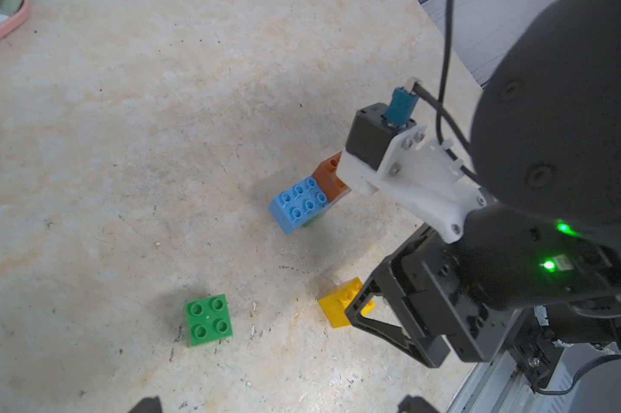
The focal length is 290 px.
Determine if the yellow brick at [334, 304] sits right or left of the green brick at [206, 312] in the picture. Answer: right
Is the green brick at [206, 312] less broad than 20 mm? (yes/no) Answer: no
